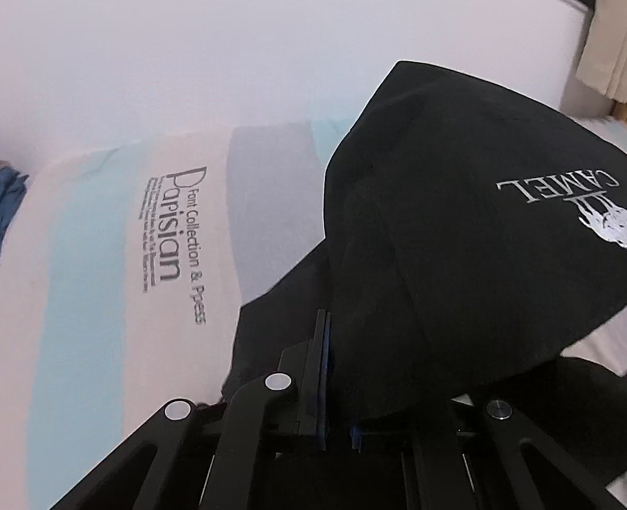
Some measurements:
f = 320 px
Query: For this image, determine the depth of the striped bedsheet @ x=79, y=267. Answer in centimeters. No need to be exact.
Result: ~35 centimeters
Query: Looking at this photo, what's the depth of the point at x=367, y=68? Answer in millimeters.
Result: ~565 millimeters
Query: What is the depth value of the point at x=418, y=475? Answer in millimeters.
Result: ~49 millimeters
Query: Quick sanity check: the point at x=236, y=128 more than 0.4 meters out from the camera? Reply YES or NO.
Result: YES
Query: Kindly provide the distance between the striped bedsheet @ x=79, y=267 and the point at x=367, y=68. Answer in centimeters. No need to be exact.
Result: ~61 centimeters
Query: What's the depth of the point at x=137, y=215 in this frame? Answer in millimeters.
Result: ~411 millimeters
